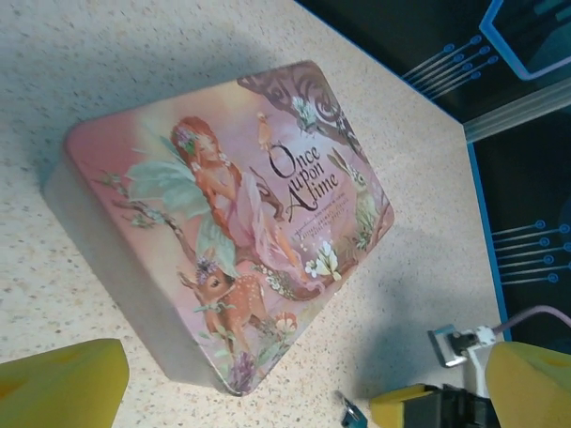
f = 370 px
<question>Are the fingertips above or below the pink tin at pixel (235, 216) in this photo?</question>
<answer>Below.</answer>
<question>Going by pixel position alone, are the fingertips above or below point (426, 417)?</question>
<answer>Above.</answer>
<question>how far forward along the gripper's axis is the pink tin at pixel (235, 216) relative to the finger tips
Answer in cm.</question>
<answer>14.7 centimeters.</answer>
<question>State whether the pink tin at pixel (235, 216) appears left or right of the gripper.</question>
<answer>Left.</answer>
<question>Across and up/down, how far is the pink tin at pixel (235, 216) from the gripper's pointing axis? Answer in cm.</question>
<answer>4.7 centimeters left, then 3.1 centimeters down.</answer>
